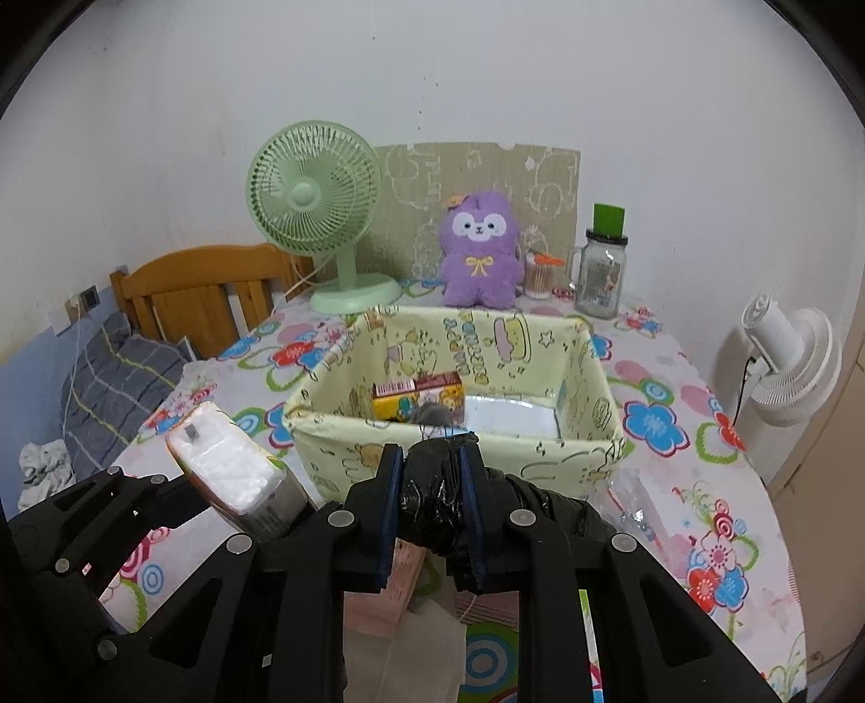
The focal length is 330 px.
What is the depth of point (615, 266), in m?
0.447
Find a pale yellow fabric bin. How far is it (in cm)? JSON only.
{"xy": [541, 455], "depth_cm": 15.4}
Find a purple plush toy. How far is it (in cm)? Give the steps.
Position in the image: (479, 251)
Edge pixels: (443, 251), (516, 249)
Apparent size = √((516 − 443)² + (251 − 249)²) = 73 px
Actual size ≈ 12.2 cm
Depth = focal length × actual size ÷ apparent size = 330 × 12.2 ÷ 73 = 55.2 cm
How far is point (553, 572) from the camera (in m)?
0.057
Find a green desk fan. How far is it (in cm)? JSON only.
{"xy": [311, 197], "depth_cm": 39.9}
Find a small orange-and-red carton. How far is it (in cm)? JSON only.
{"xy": [419, 391], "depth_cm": 26.0}
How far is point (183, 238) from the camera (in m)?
0.703
